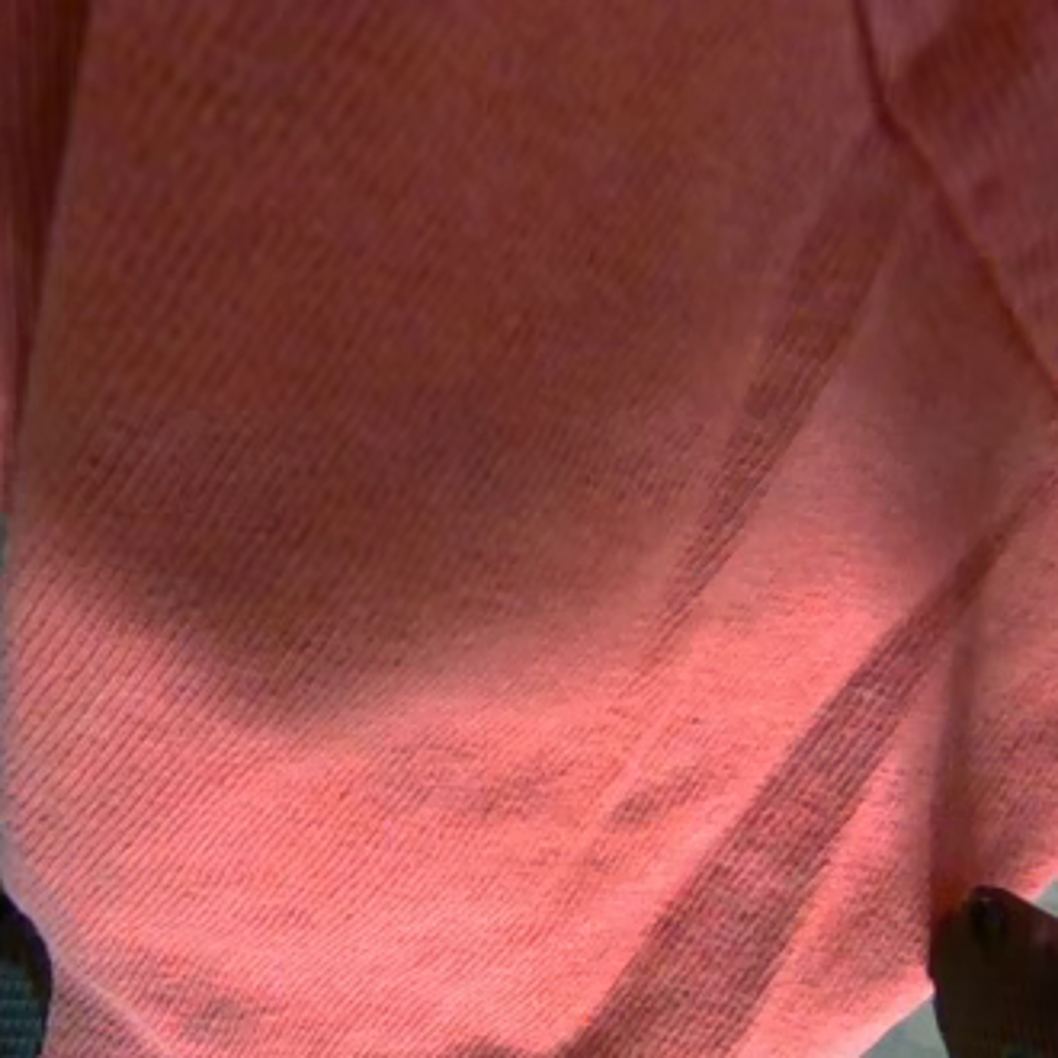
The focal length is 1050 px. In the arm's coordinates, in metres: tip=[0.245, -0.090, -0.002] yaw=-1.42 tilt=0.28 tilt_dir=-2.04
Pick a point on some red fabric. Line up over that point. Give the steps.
Red fabric: pixel (738, 444)
Spot straight below the gripper: (476, 921)
Offset right in the image ≈ 0.021 m
Offset up in the image ≈ 0.045 m
Image right, in the arm's axes = (cos(yaw), sin(yaw)) = (cos(-1.42), sin(-1.42)) = (0.150, -0.989)
Image up, in the arm's axes = (-sin(yaw), cos(yaw)) = (0.989, 0.150)
Move = offset right · image right + offset up · image up = 0.021 · (0.150, -0.989) + 0.045 · (0.989, 0.150) = (0.048, -0.014) m
Goal = tip + move = (0.245, -0.090) + (0.048, -0.014) = (0.293, -0.104) m
Length of the move = √(0.048² + (-0.014)²) = 0.050 m
Lined up before moving (within 0.02 m)? 0.050 ≥ 0.02, so no
